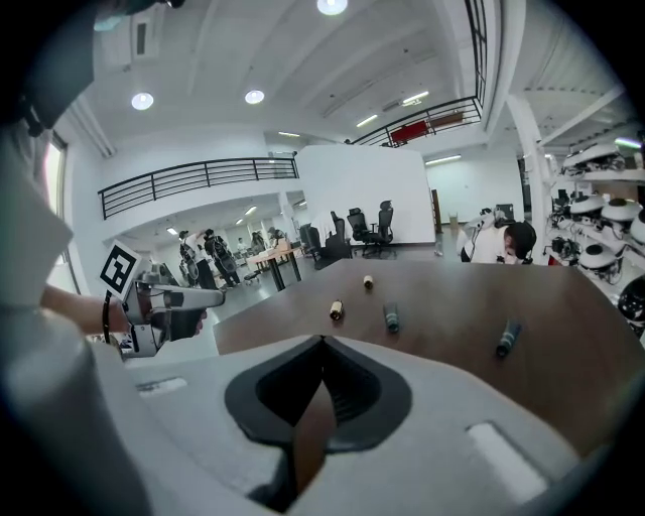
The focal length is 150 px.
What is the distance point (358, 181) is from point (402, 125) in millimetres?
2842

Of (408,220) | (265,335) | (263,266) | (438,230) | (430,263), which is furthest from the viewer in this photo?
(263,266)

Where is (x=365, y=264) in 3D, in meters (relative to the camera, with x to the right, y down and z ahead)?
(0.217, 0.027, 0.780)

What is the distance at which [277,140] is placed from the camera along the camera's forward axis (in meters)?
5.04

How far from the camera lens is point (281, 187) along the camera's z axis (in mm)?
4489

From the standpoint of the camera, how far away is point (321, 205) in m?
4.58

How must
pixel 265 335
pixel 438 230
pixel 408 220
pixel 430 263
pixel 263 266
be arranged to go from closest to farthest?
pixel 265 335 → pixel 430 263 → pixel 408 220 → pixel 438 230 → pixel 263 266

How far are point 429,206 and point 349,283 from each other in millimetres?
3209

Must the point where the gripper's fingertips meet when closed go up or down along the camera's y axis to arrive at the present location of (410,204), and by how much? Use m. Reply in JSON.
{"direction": "up", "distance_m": 1.262}

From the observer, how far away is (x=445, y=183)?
12.188 feet

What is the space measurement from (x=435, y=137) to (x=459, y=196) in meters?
1.89

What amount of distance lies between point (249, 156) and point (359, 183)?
3.51m

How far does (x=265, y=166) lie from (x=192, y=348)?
503.9 centimetres

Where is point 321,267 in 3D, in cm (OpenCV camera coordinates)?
(-2.7, 11.3, 206.5)

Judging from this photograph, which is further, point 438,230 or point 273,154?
point 273,154

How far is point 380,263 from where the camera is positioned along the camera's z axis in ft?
2.44

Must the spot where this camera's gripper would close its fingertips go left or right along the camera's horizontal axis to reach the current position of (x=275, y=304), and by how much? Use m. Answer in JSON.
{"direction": "left", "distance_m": 0.185}

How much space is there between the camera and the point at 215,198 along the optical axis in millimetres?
3294

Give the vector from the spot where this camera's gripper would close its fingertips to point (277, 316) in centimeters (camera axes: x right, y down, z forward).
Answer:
(-15.0, 14.3, 38.0)

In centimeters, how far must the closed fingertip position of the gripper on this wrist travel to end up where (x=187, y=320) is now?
18.6

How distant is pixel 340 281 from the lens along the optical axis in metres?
0.65

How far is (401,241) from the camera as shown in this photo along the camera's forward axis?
133.50 inches

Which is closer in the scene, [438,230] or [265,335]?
[265,335]

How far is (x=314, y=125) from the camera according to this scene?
5218 millimetres

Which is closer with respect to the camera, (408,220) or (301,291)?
(301,291)

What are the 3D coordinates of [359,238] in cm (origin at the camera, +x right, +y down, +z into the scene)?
(85.2, -50.7, 359.5)

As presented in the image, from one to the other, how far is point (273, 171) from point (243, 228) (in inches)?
100.86
